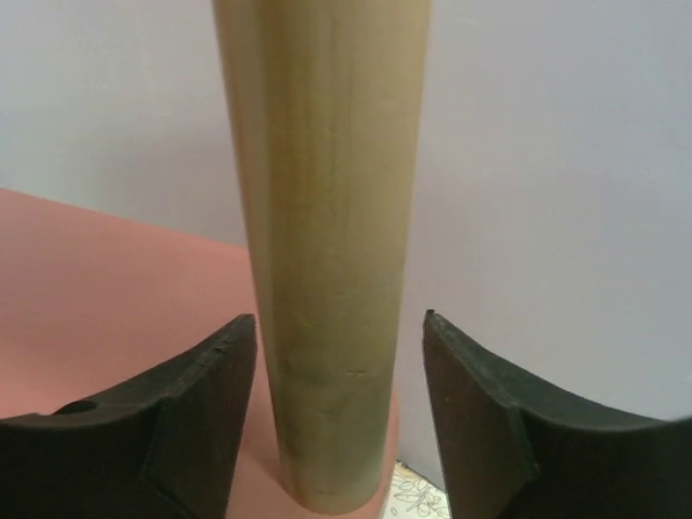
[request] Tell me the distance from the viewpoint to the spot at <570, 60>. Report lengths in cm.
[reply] About 18 cm from the camera.
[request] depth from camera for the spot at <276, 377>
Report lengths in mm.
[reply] It's about 97 mm away.
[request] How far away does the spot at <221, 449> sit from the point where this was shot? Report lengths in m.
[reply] Looks like 0.11 m.
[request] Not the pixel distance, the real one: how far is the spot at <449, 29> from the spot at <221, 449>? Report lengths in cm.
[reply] The distance is about 19 cm.
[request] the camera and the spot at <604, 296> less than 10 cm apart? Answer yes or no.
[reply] No.
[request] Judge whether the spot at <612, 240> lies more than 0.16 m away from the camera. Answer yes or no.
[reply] Yes.
